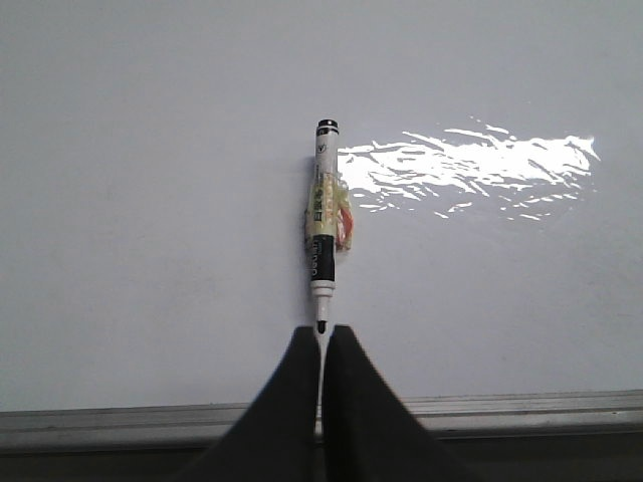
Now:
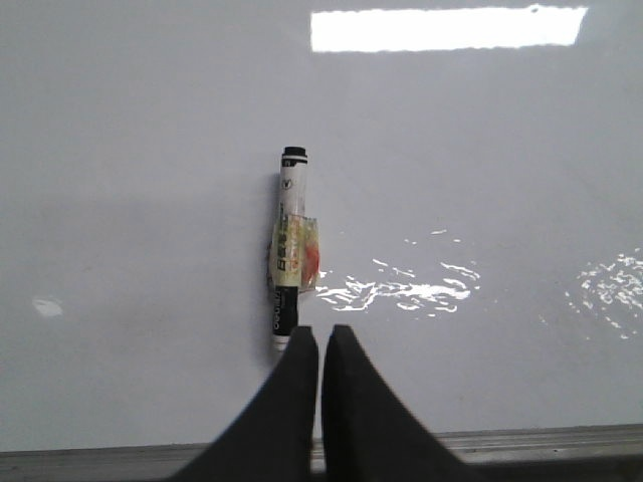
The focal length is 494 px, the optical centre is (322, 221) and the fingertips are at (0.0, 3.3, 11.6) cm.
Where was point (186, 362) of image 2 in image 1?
[227, 320]
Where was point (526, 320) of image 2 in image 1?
[563, 280]
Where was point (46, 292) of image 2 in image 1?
[104, 258]
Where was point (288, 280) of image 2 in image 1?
[325, 229]
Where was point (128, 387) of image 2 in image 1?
[170, 345]
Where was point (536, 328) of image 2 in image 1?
[573, 289]
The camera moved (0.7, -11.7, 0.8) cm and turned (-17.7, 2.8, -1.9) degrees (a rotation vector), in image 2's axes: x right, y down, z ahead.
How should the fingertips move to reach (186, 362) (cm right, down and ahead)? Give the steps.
Same point in image 1: (227, 320)
Lens distortion: small
Corrected for the turn = (227, 320) rotated by (17.7, -2.8, 1.9) degrees = (202, 162)
Parallax in y = 162 - 362 = -200 px
Pixels from centre = 162 - 221 = -59 px
Depth = (focal length · move down - pixels from centre · move ahead) / parallax = (494 · (-11.7) - (-59) · 0.8) / (-200) = (-5779.8 - (-47.2)) / (-200) = -5732.6 / (-200) = 28.7 cm
Right of the camera = (x - centre x) · depth / focal length = (186 - 322) · 28.7 / 494 = -7.9 cm
Down from the camera = (y - centre y) · depth / focal length = (362 - 221) · 28.7 / 494 = 8.2 cm
Offset = (right, down, depth) - fingertips = (-7.9, 8.2, 28.7) - (0.0, 3.3, 11.6) = (-7.9, 4.9, 17.1) cm
Is that point where the fingertips would close? no
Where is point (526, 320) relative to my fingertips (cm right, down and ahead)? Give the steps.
Same point in image 1: (563, 280)
Lens distortion: small
Corrected for the turn = (563, 280) rotated by (17.7, -2.8, 1.9) degrees = (536, 134)
Parallax in y = 134 - 320 = -186 px
Pixels from centre = 134 - 221 = -87 px
Depth = (focal length · move down - pixels from centre · move ahead) / parallax = (494 · (-11.7) - (-87) · 0.8) / (-186) = (-5779.8 - (-69.6)) / (-186) = -5710.2 / (-186) = 30.7 cm
Right of the camera = (x - centre x) · depth / focal length = (526 - 322) · 30.7 / 494 = 12.7 cm
Down from the camera = (y - centre y) · depth / focal length = (320 - 221) · 30.7 / 494 = 6.2 cm
Offset = (right, down, depth) - fingertips = (12.7, 6.2, 30.7) - (0.0, 3.3, 11.6) = (12.7, 2.9, 19.1) cm
Is that point where the fingertips would close? no
